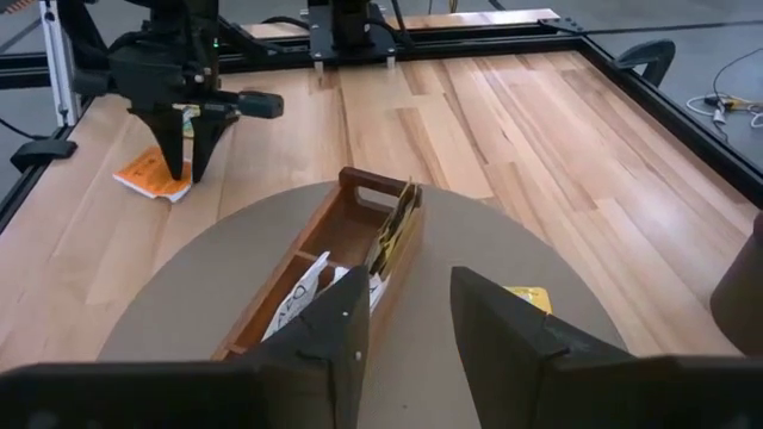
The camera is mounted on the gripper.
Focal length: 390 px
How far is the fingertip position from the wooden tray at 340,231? It measures 8.5 inches.
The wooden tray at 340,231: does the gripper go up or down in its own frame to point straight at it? It's down.
